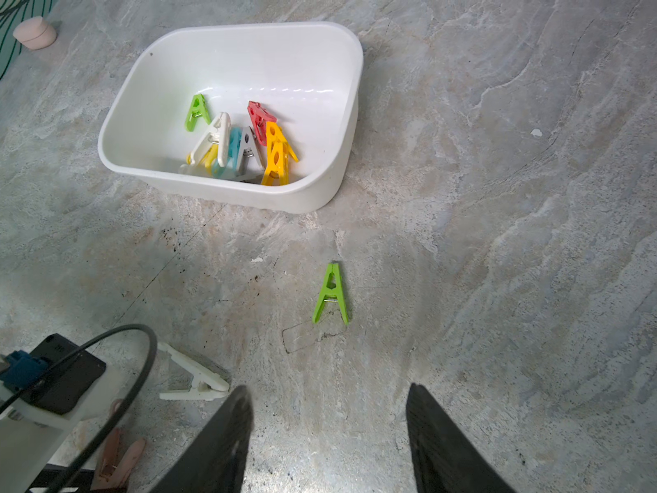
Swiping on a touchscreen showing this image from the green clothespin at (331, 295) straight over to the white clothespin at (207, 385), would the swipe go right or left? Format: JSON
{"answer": "left"}
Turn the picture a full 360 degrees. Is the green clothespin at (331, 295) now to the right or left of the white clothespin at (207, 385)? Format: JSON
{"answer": "right"}
